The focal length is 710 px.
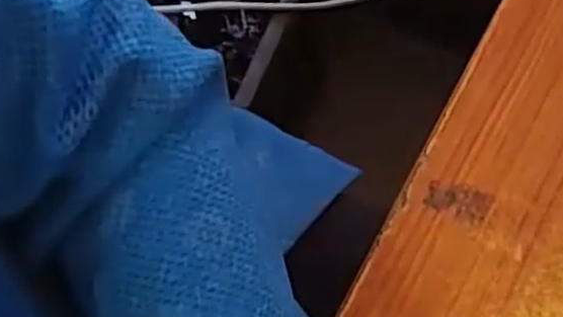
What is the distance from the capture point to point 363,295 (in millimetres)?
350

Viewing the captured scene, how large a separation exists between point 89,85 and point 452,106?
0.19m

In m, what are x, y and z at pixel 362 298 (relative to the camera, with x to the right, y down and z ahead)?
(0.041, 0.069, 0.350)

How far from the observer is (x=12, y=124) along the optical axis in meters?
0.24

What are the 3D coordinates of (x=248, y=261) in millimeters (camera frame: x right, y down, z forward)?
(-11, 39, 270)

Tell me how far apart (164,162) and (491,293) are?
0.584 ft

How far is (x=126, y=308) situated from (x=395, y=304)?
139mm

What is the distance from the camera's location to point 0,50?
0.23 metres

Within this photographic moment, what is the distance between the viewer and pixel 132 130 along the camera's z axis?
0.26 meters

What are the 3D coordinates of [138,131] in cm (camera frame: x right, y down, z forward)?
(-4.9, -1.0, 25.9)

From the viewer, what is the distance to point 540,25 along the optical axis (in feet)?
1.20

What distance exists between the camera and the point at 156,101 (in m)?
0.26

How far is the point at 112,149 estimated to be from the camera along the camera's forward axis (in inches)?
10.17

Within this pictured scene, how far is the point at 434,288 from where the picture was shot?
13.69 inches

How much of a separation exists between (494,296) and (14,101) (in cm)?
23.3

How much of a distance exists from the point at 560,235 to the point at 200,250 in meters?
0.19

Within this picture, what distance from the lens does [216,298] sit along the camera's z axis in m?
0.26
